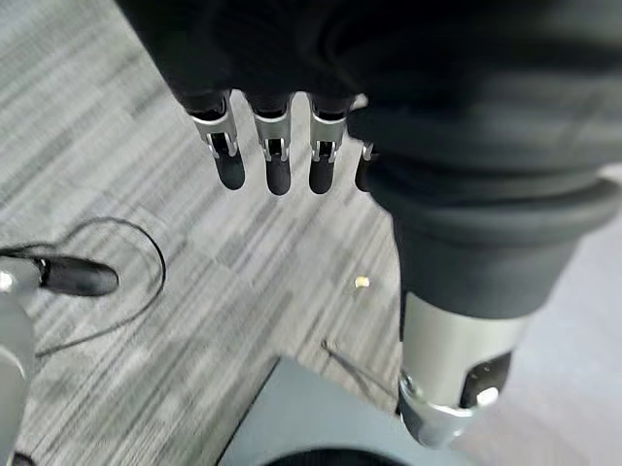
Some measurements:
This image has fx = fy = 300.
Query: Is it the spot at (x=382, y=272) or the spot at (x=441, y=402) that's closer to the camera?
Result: the spot at (x=441, y=402)
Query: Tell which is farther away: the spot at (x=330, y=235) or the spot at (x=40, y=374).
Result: the spot at (x=330, y=235)
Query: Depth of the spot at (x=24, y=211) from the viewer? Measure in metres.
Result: 0.499m
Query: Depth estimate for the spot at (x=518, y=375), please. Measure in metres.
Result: 0.847m
